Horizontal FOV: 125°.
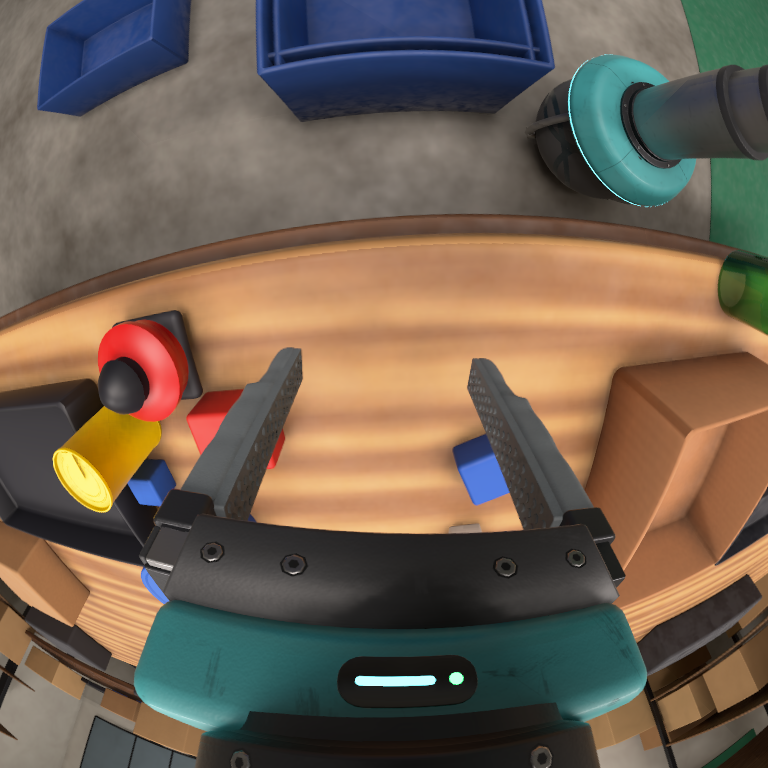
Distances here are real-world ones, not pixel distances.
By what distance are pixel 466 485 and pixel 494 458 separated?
33mm

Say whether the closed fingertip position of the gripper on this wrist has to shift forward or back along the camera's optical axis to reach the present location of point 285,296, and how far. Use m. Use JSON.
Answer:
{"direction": "forward", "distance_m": 0.056}

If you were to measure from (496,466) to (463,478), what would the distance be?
0.027 m

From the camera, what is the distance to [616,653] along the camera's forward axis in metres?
0.035

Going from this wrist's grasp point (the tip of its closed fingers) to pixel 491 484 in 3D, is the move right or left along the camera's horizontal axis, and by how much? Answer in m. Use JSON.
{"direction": "right", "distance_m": 0.084}

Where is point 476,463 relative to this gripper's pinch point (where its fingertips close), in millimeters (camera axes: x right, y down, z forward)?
(68, 67, 85)

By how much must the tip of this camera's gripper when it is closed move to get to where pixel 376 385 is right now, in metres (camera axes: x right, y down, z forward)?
(-0.007, 0.009, 0.088)

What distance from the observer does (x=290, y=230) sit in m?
0.246

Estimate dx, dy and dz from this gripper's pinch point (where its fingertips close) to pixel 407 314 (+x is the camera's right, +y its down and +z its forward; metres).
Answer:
(0.014, -0.039, 0.064)

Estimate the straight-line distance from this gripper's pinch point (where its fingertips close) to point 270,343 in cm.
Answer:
11.0

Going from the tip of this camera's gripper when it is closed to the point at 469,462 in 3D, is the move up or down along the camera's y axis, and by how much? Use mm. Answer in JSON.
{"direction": "down", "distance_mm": 67}

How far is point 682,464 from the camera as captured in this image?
30.4 cm

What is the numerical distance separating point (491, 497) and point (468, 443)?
5.0 centimetres

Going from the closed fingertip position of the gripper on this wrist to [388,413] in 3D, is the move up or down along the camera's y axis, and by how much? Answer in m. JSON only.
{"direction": "down", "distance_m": 0.030}

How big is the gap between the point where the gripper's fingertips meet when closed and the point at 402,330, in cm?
7.6

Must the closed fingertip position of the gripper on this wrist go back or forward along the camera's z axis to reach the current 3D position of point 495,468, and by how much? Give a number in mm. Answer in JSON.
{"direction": "forward", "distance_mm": 88}

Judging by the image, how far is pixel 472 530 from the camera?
1.042 feet

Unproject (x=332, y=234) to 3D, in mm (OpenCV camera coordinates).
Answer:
(-39, -113, 248)

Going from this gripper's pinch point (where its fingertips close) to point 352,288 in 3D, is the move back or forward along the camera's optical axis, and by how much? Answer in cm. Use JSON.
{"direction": "forward", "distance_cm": 5.5}

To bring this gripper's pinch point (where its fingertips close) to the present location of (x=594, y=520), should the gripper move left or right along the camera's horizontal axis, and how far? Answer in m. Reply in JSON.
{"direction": "right", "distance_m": 0.052}
